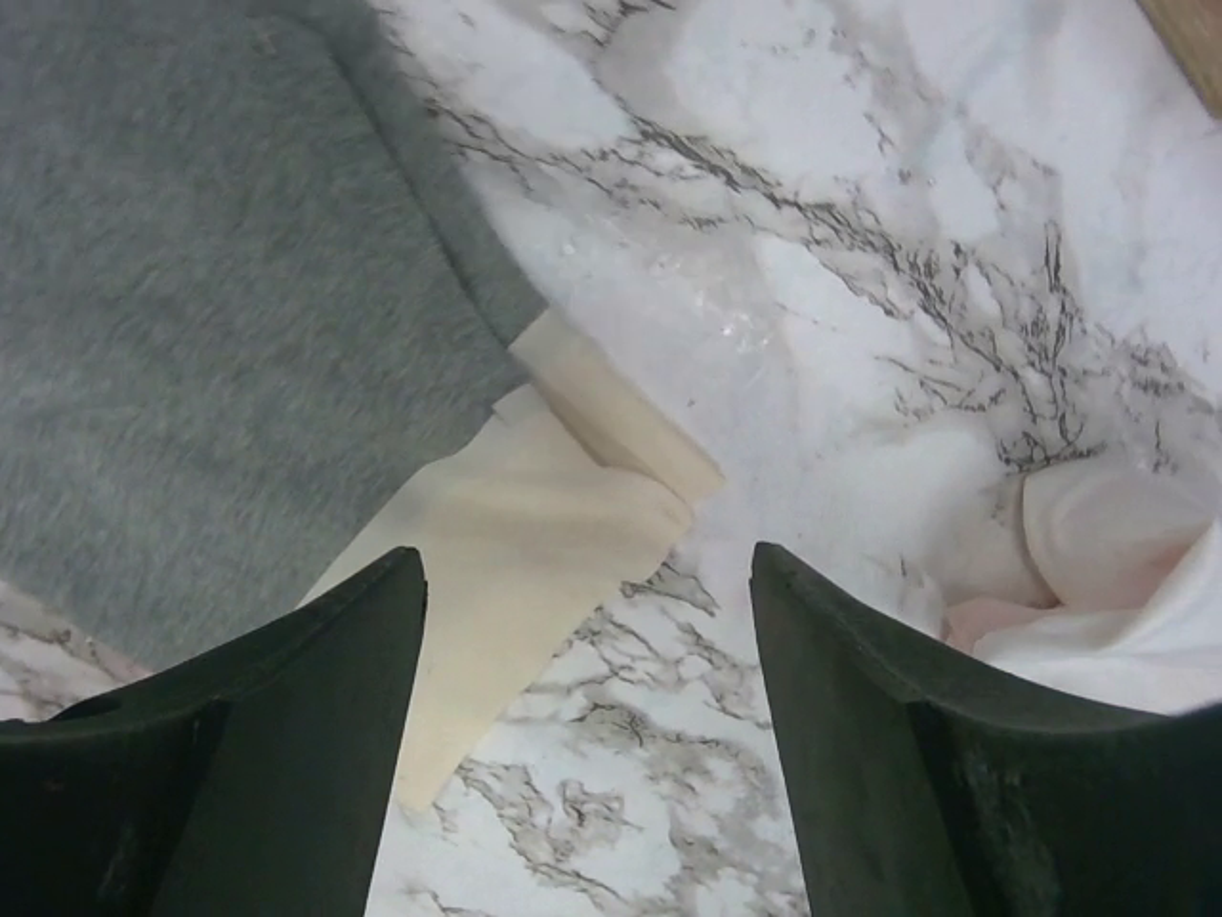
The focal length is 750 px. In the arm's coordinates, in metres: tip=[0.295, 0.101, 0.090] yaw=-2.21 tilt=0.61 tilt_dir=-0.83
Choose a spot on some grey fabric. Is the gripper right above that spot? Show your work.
Grey fabric: at (264, 304)
Going straight down, the gripper lands at: (561, 460)
Error right in the image ~ -0.077 m
Error up in the image ~ 0.048 m
Image right, in the arm's axes = (cos(yaw), sin(yaw)) = (cos(-2.21), sin(-2.21)) = (-0.597, -0.803)
Image up, in the arm's axes = (-sin(yaw), cos(yaw)) = (0.803, -0.597)
Move = error right * image right + error up * image up = -0.077 * (-0.597, -0.803) + 0.048 * (0.803, -0.597) = (0.085, 0.033) m
Goal = tip + move = (0.295, 0.101) + (0.085, 0.033) = (0.380, 0.134) m
Distance to move = sqrt(0.085**2 + 0.033**2) = 0.091 m
Lined up (within 0.02 m)? 0.091 >= 0.02, so no
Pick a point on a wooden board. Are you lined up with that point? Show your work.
Wooden board: at (1190, 33)
Going straight down, the gripper lands at: (561, 460)
Error right in the image ~ 0.170 m
Error up in the image ~ 0.114 m
Image right, in the arm's axes = (cos(yaw), sin(yaw)) = (cos(-2.21), sin(-2.21)) = (-0.597, -0.803)
Image up, in the arm's axes = (-sin(yaw), cos(yaw)) = (0.803, -0.597)
Move = error right * image right + error up * image up = 0.170 * (-0.597, -0.803) + 0.114 * (0.803, -0.597) = (-0.010, -0.205) m
Goal = tip + move = (0.295, 0.101) + (-0.010, -0.205) = (0.285, -0.104) m
Distance to move = sqrt((-0.010)**2 + (-0.205)**2) = 0.205 m
Lined up (within 0.02 m)? 0.205 >= 0.02, so no
